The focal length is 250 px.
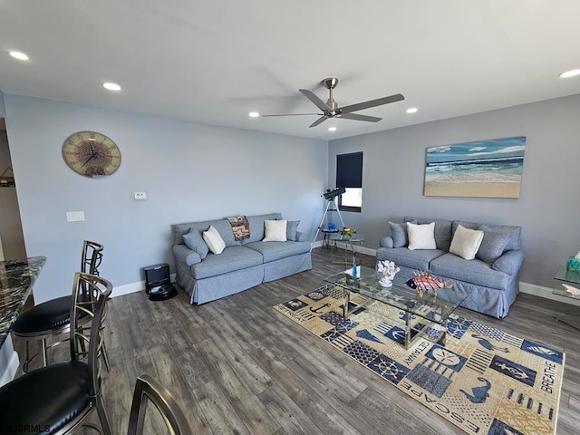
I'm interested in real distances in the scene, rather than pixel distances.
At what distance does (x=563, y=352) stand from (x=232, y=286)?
136 inches

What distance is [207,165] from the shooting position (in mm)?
4070

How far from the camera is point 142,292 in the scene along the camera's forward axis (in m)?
3.53

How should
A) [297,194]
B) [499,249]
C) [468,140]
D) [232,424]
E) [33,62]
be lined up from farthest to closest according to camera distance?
[297,194] > [468,140] > [499,249] > [33,62] > [232,424]

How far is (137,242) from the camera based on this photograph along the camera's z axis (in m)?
3.53

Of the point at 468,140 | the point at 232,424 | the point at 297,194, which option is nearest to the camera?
the point at 232,424

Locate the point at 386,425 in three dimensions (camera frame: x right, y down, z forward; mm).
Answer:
(619, 1335, 1576)

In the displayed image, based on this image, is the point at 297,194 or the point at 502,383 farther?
the point at 297,194

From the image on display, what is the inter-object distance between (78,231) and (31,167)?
855mm

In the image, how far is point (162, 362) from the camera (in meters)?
2.13

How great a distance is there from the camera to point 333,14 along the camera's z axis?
4.95 ft

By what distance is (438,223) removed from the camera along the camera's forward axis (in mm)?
3889

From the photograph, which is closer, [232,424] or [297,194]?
[232,424]

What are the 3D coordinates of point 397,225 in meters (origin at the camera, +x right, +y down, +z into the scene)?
(1.73, 0.12, 3.95)

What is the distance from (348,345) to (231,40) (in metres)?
2.72

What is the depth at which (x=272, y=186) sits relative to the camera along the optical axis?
4.97 metres

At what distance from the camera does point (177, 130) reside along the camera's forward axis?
373 cm

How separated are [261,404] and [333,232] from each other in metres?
3.81

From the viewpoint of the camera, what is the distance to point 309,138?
5461 millimetres

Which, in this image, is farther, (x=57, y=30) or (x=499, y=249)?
(x=499, y=249)

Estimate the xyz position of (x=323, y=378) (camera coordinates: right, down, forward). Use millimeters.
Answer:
(264, 1282, 1957)

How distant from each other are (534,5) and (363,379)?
8.91 ft

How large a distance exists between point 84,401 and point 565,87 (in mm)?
4764
